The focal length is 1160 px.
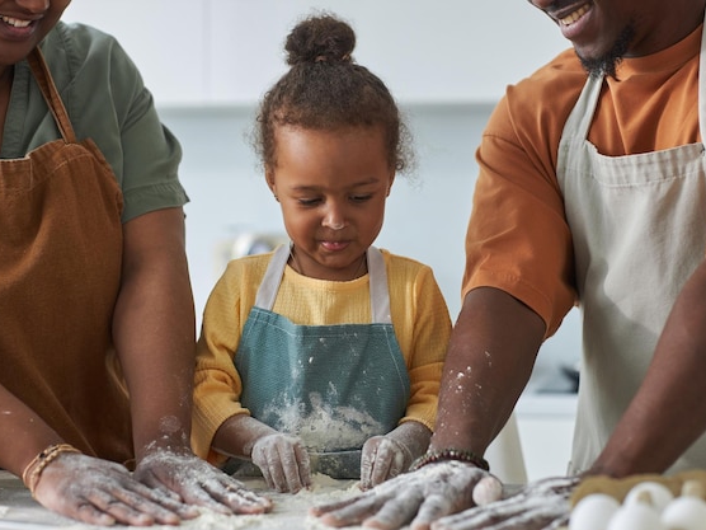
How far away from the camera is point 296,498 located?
128 centimetres

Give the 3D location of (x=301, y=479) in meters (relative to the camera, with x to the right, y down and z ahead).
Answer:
(-0.06, 0.25, 1.33)

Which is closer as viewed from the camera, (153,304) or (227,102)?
(153,304)

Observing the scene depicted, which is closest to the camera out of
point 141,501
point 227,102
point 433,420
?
point 141,501

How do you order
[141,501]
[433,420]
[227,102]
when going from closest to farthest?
[141,501] → [433,420] → [227,102]

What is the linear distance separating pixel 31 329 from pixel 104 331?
0.36 ft

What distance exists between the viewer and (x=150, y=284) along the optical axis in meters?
1.49

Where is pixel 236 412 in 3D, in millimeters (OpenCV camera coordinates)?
(-141, 179, 1410)

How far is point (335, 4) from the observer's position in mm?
3110

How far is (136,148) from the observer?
154 centimetres

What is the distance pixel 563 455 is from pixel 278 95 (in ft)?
5.45

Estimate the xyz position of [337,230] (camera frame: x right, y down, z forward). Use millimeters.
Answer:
(-20, -43, 1442)

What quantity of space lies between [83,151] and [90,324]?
0.72 ft

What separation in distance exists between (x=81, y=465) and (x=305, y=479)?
255mm

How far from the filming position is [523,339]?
1416 mm

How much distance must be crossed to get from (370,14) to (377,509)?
216cm

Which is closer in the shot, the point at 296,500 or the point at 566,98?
the point at 296,500

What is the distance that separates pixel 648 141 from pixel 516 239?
200mm

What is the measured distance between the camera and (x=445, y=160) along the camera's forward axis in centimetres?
337

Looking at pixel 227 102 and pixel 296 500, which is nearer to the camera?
pixel 296 500

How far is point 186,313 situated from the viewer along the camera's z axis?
1.49 meters

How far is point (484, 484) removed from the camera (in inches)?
45.0

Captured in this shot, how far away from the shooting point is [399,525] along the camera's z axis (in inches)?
43.1
